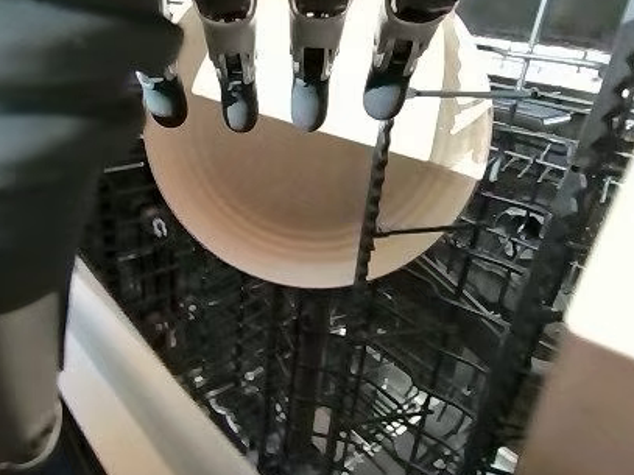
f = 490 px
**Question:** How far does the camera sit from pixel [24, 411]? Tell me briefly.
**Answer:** The range from the camera to pixel [24, 411] is 0.066 m.

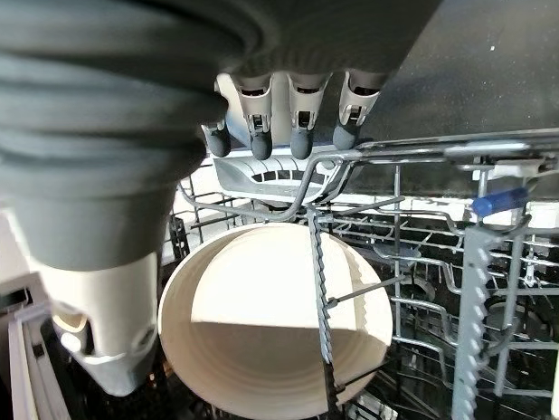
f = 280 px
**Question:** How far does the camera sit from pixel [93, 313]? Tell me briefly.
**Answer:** The range from the camera to pixel [93, 313] is 0.061 m.

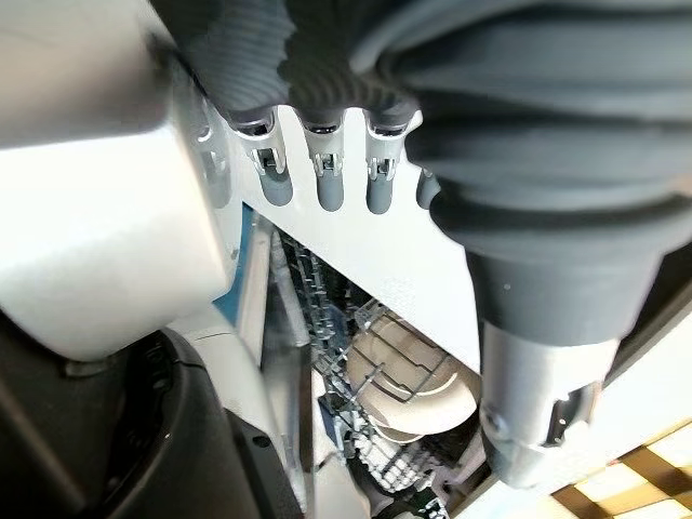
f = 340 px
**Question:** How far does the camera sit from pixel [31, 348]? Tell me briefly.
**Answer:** The range from the camera to pixel [31, 348] is 0.066 m.

